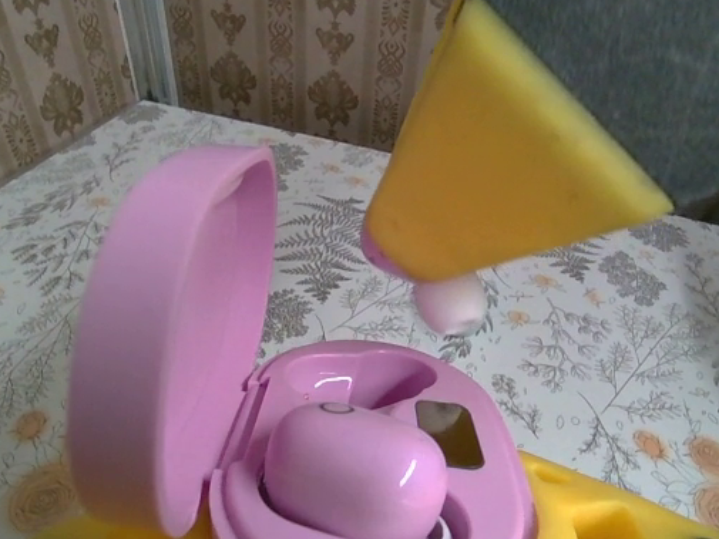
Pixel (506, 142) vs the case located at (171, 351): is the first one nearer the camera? Nope
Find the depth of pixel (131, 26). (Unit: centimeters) Estimated at 70.7 centimeters.
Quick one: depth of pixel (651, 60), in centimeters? 6.3 centimeters from the camera.
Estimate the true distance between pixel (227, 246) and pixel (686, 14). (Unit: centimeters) Approximately 6.6 centimeters.
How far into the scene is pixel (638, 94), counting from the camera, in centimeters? Looks like 6.4 centimeters.
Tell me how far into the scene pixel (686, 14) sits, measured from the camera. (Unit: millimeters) Maybe 62 millimeters.
